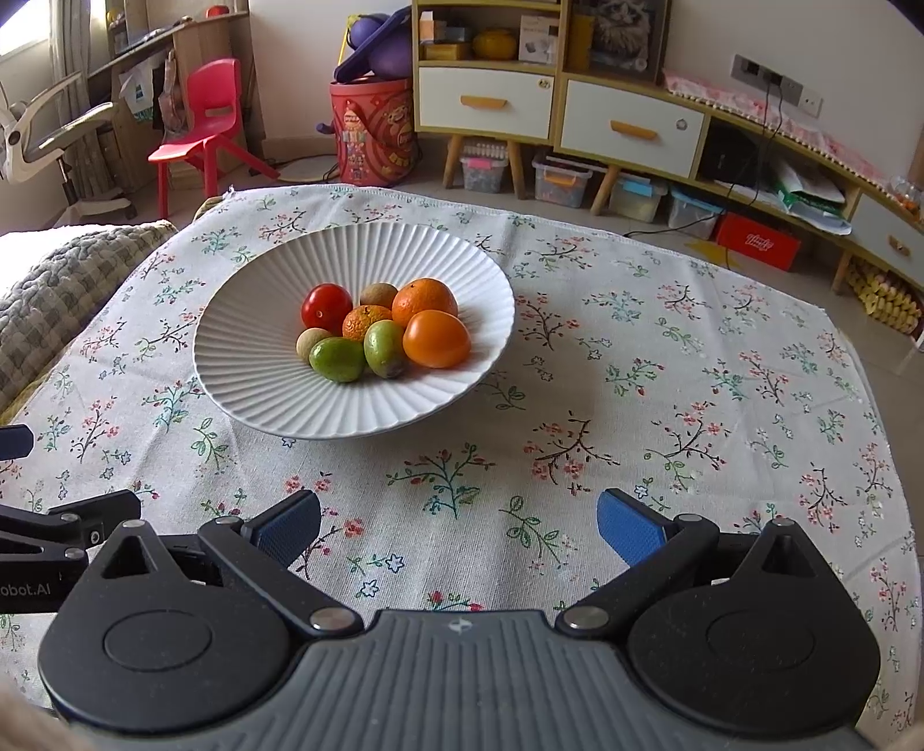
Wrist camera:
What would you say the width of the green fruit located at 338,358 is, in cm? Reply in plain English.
It measures about 3.3 centimetres.
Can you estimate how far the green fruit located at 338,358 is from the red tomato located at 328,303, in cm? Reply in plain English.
approx 4.8 centimetres
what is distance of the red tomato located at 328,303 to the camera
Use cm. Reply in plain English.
Approximately 26.6 centimetres.
